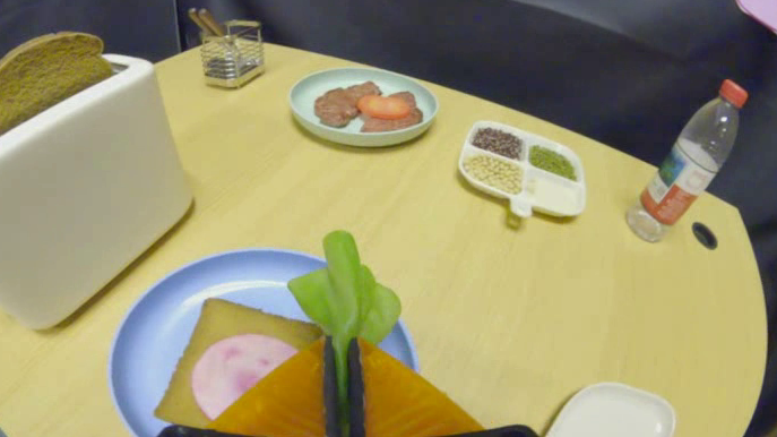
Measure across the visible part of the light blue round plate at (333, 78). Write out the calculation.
True size: about 20.2 cm
Edge pixels: (291, 106), (437, 106)
Apparent size = 437 - 291 = 146 px
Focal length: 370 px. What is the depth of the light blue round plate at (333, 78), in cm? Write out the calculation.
Distance = focal length * true size / apparent size = 370 * 20.2 / 146 = 51.2 cm
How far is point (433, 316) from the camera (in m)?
0.26
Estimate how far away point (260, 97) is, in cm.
51.9
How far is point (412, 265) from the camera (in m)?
0.30
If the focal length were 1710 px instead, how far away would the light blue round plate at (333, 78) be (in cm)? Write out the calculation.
Distance = focal length * true size / apparent size = 1710 * 20.2 / 146 = 236.6 cm
